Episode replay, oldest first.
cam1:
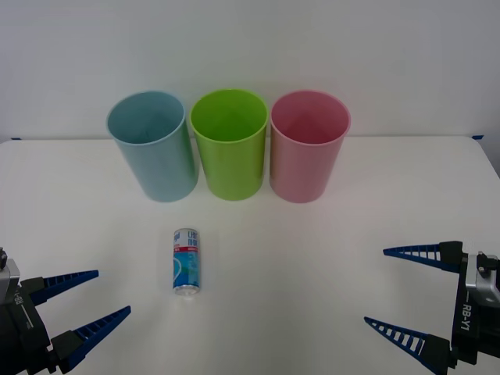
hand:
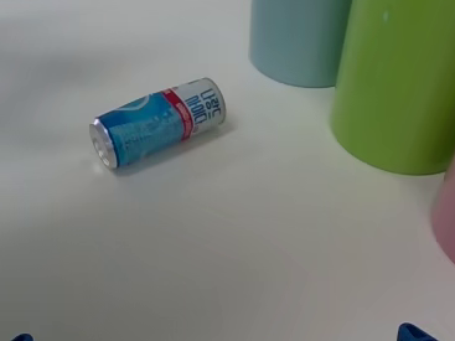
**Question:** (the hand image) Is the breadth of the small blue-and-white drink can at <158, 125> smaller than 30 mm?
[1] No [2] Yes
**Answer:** 1

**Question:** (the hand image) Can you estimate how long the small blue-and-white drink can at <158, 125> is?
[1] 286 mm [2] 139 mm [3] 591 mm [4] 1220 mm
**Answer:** 2

